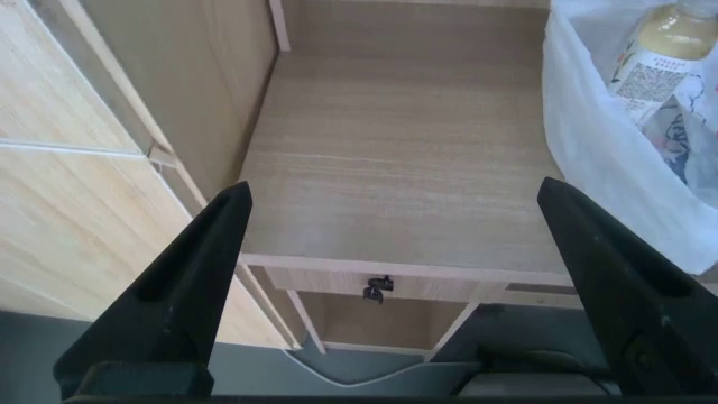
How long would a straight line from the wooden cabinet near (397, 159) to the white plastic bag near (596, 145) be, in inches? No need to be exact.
Approximately 8 in.
